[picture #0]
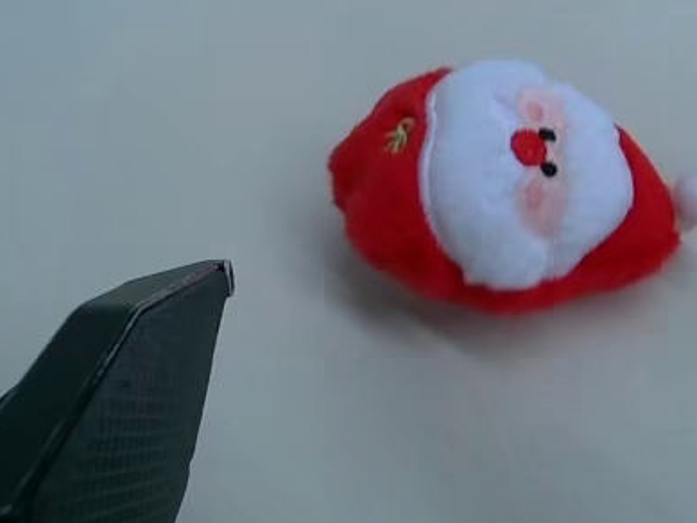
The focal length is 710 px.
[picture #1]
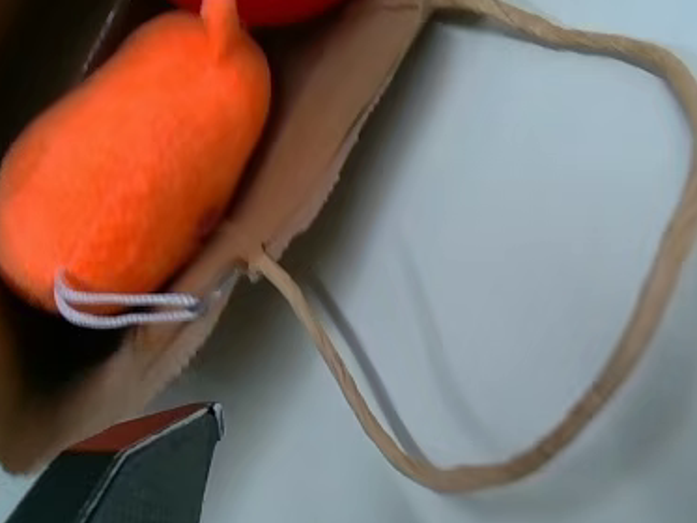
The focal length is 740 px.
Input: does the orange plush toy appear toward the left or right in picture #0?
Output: Right.
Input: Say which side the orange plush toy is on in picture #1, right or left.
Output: Left.
